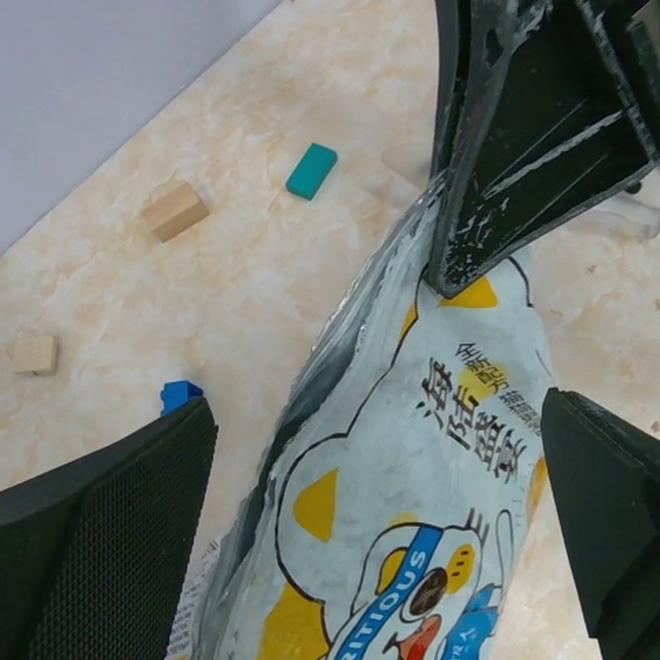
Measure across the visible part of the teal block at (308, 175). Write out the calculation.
Real size ≈ 5.2 cm
Endpoints: (296, 194), (327, 147)
Size in the image = √((327 − 296)² + (194 − 147)²) = 56 px
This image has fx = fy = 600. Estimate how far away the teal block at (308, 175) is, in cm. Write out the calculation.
Depth = focal length × real size ÷ size in the image = 600 × 5.2 ÷ 56 = 55.7 cm
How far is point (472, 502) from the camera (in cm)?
24.9
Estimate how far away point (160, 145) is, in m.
0.578
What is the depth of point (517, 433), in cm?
27.0
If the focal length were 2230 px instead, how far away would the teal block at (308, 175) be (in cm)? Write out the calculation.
Depth = focal length × real size ÷ size in the image = 2230 × 5.2 ÷ 56 = 207.1 cm
